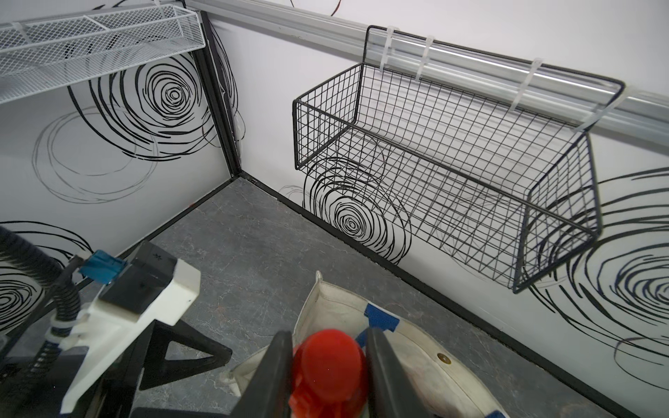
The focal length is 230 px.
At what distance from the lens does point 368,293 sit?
0.520m

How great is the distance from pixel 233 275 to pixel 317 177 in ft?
0.973

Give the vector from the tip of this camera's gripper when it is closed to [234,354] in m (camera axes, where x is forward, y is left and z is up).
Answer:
(0.339, 0.174, -0.204)

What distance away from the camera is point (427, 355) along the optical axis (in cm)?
26.2

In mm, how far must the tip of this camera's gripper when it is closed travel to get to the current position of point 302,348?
17

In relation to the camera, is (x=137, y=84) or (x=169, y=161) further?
(x=169, y=161)

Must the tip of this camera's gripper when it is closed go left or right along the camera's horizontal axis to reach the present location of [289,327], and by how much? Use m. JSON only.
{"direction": "left", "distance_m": 0.077}

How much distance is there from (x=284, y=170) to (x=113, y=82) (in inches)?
15.11

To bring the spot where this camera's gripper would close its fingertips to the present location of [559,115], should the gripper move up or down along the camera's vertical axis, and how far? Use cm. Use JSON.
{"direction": "up", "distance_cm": 14.0}

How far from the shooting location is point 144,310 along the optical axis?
14.6 cm

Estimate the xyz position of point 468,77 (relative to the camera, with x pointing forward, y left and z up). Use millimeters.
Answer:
(267, -161, 140)

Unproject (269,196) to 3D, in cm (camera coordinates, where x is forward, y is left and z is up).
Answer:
(69.3, 17.2, 3.3)

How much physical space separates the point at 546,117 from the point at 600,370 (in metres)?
0.476

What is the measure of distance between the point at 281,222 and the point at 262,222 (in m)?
0.050

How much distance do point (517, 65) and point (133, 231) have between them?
81.2 centimetres

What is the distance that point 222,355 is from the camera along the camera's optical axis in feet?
0.777

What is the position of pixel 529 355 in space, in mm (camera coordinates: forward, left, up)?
(470, -407, -276)

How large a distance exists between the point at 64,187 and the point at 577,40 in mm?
808

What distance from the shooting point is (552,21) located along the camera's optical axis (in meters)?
0.232

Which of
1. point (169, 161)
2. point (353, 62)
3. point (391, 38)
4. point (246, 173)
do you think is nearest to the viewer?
point (391, 38)

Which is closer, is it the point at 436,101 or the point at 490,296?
the point at 436,101

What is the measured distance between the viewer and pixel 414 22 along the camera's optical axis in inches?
11.78

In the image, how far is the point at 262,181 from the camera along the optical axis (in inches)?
29.70

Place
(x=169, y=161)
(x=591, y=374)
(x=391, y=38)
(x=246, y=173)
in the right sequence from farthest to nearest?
(x=246, y=173)
(x=169, y=161)
(x=591, y=374)
(x=391, y=38)

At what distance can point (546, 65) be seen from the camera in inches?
8.91

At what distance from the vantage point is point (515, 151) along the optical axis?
0.296 meters
